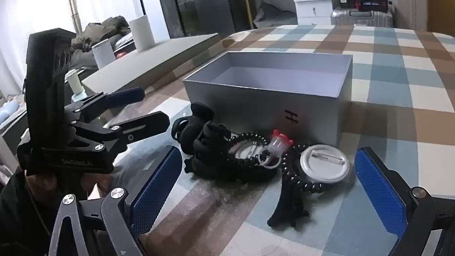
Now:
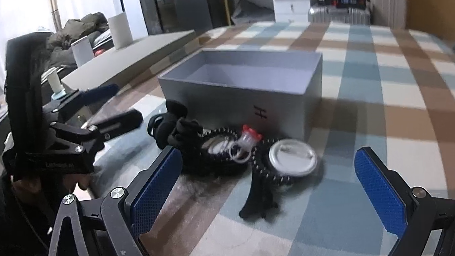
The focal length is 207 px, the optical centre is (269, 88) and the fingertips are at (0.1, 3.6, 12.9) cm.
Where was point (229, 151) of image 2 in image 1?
[258, 157]
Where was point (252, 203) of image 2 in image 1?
[282, 212]
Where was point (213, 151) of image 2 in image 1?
[240, 157]
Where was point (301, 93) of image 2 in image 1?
[334, 97]
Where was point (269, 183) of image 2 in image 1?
[299, 190]
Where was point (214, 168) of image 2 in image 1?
[241, 174]
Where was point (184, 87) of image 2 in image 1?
[211, 90]
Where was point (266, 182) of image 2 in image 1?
[297, 190]
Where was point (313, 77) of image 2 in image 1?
[345, 80]
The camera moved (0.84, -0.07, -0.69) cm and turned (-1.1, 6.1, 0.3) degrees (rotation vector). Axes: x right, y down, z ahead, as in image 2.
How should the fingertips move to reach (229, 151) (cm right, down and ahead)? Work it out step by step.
In image 1: (258, 157)
Lens distortion: small
With the camera's turn undone = (258, 157) rotated by (1.1, -6.1, -0.3) degrees = (236, 153)
Parallax in x = 236 - 229 = 7 px, too small to triangulate
Depth ≈ 18.3 cm
Right of the camera ≈ -3.8 cm
Down from the camera ≈ 5.9 cm
Offset = (right, down, depth) - fingertips = (-3.8, 5.9, 18.3) - (0.1, 3.6, 12.9) = (-3.9, 2.3, 5.4) cm
Is that point where the fingertips would close? no
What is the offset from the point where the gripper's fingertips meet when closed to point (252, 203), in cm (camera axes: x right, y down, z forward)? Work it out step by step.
In image 1: (282, 212)
Lens distortion: too large to triangulate
Depth ≈ 14.1 cm
Right of the camera ≈ -1.3 cm
Down from the camera ≈ 8.9 cm
Offset = (right, down, depth) - fingertips = (-1.3, 8.9, 14.1) - (0.1, 3.6, 12.9) = (-1.4, 5.3, 1.2) cm
Is that point where the fingertips would close? no
